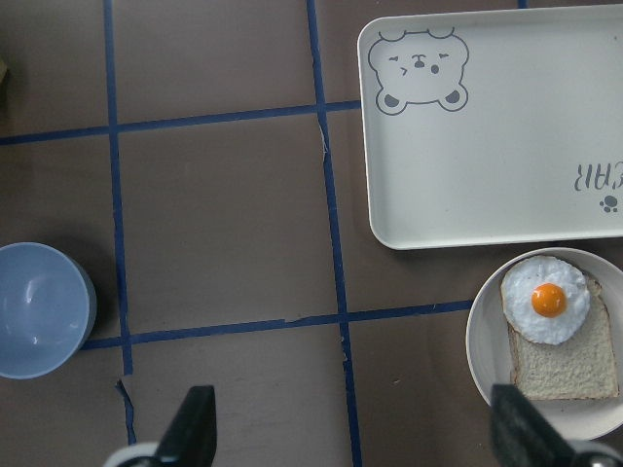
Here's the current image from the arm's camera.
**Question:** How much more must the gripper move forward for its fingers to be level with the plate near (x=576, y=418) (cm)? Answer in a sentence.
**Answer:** Only counting the approach direction, the plate near (x=576, y=418) is forward of the fingertip plane by 29.6 cm.

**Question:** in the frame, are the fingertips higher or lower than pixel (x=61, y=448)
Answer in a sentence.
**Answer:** In the frame, the fingertips appear higher than pixel (x=61, y=448).

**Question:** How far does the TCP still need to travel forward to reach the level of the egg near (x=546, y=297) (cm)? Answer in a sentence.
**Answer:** The approach-axis offset between the TCP and the egg near (x=546, y=297) is 29.5 cm.

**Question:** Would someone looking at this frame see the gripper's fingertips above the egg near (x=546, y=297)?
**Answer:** No.

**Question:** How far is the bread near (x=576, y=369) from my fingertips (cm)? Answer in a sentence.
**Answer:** From the fingertips, the distance to the bread near (x=576, y=369) comes to 41.2 cm.

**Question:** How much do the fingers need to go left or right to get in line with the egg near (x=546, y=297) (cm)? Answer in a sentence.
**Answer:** Lining my fingers up with the egg near (x=546, y=297) takes a sideways move of 22.4 cm right.

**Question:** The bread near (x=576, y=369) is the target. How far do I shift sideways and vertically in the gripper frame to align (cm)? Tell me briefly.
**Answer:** You'd move 26.1 cm right and 11.5 cm down.

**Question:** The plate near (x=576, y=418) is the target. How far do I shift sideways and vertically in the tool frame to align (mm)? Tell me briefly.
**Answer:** Shift 264 mm right and 169 mm down.

